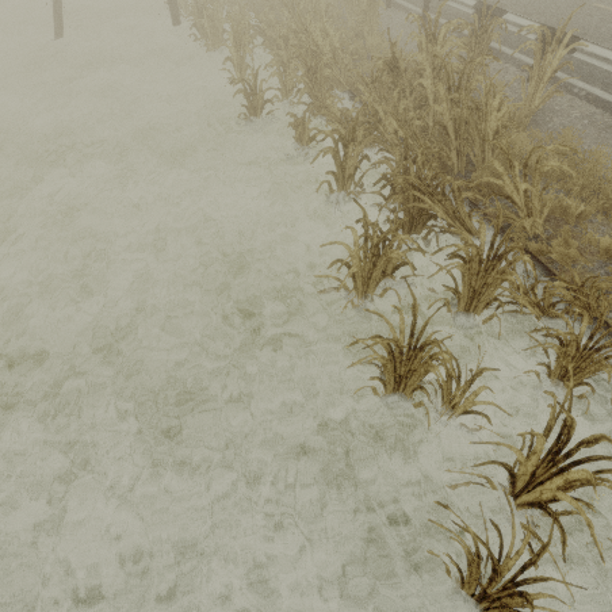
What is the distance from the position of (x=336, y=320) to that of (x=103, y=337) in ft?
10.2

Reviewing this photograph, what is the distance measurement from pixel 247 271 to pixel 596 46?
722cm

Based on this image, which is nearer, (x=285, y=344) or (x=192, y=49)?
(x=285, y=344)

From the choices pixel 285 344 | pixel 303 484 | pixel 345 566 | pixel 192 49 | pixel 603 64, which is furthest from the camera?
pixel 192 49

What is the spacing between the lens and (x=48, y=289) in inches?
241

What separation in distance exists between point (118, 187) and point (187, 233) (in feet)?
7.03

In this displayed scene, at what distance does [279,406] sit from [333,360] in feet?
2.92

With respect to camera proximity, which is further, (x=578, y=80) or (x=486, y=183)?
(x=578, y=80)

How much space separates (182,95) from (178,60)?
2.44m

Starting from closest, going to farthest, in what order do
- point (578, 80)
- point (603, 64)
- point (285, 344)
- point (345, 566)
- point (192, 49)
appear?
point (345, 566) < point (285, 344) < point (603, 64) < point (578, 80) < point (192, 49)

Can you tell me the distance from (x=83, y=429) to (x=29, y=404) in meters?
0.83

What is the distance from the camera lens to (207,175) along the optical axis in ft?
26.5

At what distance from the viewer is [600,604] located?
4074 millimetres

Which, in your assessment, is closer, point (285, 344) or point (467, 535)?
point (467, 535)

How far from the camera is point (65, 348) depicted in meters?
5.46

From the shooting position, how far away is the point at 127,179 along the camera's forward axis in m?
8.00

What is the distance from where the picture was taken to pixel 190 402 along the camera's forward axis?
504 centimetres

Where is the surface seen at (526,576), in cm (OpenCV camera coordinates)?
(181, 223, 417)

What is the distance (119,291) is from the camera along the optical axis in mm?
6107

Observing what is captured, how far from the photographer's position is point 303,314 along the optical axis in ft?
19.4

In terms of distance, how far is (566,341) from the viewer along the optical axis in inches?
168

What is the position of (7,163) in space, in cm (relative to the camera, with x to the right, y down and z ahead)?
(-646, -308, 841)

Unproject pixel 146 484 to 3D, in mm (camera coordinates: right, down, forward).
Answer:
(-1638, 1786, 4463)
